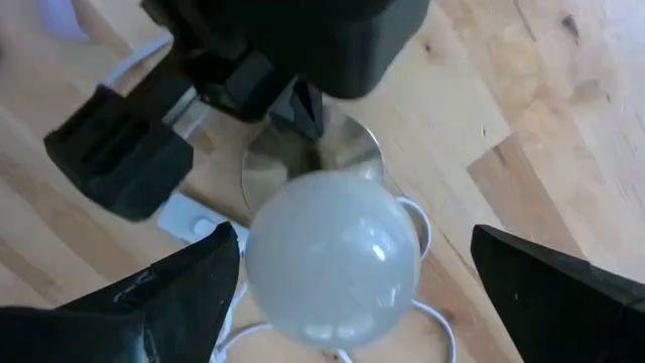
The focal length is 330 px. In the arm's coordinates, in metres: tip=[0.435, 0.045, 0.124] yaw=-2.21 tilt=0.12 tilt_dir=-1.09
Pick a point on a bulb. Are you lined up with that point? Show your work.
Bulb: pixel (333, 257)
Where the gripper would land: (357, 238)
Gap right in the image ≈ -0.009 m
Gap up in the image ≈ 0.001 m
Image right, in the arm's axes = (cos(yaw), sin(yaw)) = (cos(-2.21), sin(-2.21)) = (-0.597, -0.803)
Image up, in the arm's axes = (-sin(yaw), cos(yaw)) = (0.803, -0.597)
Move = gap right × image right + gap up × image up = -0.009 × (-0.597, -0.803) + 0.001 × (0.803, -0.597) = (0.006, 0.007) m
Goal = tip + move = (0.435, 0.045) + (0.006, 0.007) = (0.441, 0.052) m
Distance to move = √(0.006² + 0.007²) = 0.009 m
Lined up (within 0.02 m)? 0.009 < 0.02, so yes
